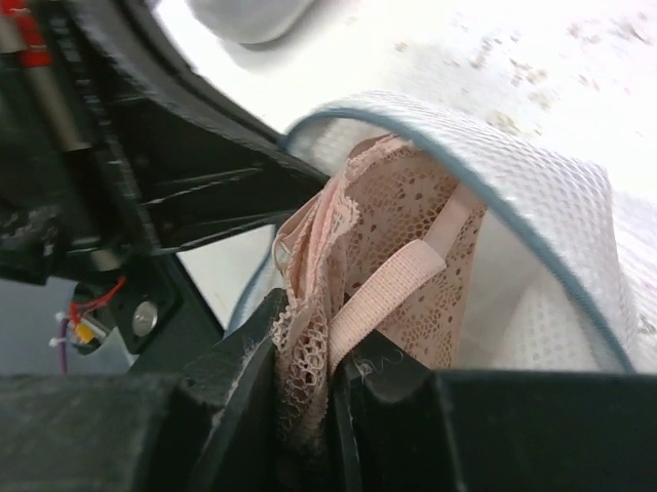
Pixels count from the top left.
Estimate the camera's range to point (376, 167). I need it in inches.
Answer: 4.7
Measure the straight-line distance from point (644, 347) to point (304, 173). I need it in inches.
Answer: 6.6
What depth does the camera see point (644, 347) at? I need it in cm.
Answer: 19.7
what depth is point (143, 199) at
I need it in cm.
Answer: 17.1
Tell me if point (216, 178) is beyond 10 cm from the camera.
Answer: Yes.
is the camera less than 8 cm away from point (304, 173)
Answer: No.
